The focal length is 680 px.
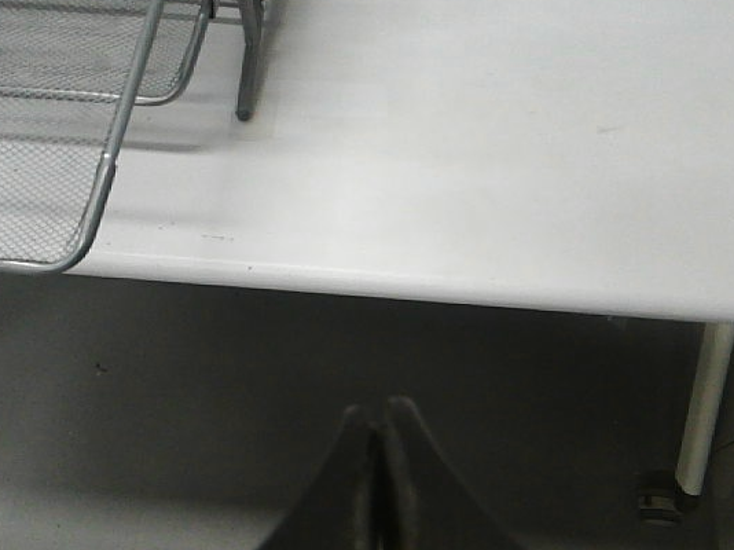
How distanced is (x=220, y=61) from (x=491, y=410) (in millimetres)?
799

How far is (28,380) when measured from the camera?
1183 millimetres

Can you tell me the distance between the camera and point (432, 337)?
1.173 m

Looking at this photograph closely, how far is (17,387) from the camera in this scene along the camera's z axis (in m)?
1.179

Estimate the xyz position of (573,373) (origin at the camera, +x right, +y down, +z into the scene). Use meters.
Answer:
(0.347, 0.165, 1.136)

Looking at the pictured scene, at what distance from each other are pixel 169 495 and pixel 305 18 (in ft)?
2.776

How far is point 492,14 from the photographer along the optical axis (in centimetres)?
49.7

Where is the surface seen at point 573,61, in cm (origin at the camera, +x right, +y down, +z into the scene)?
(14.5, -15.0, 47.6)

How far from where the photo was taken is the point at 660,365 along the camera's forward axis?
1133 millimetres

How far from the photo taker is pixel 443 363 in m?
1.154

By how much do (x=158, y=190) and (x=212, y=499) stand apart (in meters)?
0.776

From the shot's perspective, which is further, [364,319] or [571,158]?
[364,319]

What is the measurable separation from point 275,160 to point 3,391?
962 mm

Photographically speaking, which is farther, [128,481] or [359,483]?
[128,481]

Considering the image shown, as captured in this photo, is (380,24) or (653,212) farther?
(380,24)

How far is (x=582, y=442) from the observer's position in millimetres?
1088

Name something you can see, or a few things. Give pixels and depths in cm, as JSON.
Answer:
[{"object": "table leg", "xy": [704, 411], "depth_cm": 88.8}]

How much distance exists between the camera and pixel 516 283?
0.404 meters
